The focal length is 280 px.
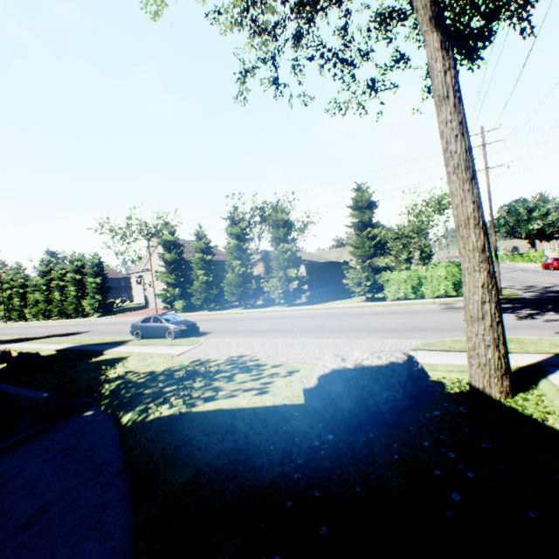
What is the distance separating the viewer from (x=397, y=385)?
592 cm

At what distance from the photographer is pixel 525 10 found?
7.75 metres

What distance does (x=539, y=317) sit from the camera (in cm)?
1274

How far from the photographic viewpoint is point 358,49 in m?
10.7

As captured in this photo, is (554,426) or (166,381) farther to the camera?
(166,381)

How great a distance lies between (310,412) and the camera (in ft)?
21.1

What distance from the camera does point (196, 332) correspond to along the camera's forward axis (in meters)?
18.2

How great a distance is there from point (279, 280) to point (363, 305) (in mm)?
9547

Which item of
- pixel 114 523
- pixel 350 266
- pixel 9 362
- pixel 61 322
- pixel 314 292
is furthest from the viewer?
pixel 61 322

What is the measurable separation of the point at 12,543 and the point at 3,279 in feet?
259

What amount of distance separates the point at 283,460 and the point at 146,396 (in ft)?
19.3

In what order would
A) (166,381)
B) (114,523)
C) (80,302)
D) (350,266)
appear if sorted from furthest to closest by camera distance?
(80,302) → (350,266) → (166,381) → (114,523)

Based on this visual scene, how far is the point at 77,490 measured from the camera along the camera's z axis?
591 cm

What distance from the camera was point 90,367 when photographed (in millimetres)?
13516

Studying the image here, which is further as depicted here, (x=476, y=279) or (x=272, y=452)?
(x=476, y=279)

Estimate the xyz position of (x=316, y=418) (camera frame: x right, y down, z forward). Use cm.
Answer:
(83, 311, 624)

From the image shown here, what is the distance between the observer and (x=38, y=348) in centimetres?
2053

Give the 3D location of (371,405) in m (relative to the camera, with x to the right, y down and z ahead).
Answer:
(1.86, 2.55, 5.64)

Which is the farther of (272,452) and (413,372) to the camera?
(413,372)

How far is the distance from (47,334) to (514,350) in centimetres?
3928

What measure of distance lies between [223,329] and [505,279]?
1230 inches

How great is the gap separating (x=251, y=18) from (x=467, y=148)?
1106cm

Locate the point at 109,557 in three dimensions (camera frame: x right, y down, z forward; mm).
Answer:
(-2657, 4351, 4371)
